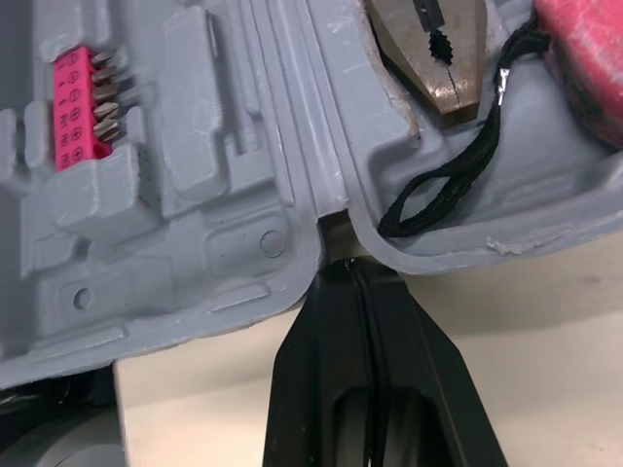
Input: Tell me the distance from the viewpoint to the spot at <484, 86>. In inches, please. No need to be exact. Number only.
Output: 4
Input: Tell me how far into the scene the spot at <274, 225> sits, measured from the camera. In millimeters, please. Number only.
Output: 120
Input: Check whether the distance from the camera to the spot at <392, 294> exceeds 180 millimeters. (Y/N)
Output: N
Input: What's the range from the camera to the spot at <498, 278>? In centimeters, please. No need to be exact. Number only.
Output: 11
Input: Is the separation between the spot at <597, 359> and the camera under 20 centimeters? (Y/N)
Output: Y
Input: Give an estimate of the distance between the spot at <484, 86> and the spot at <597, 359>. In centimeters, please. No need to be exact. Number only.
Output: 8
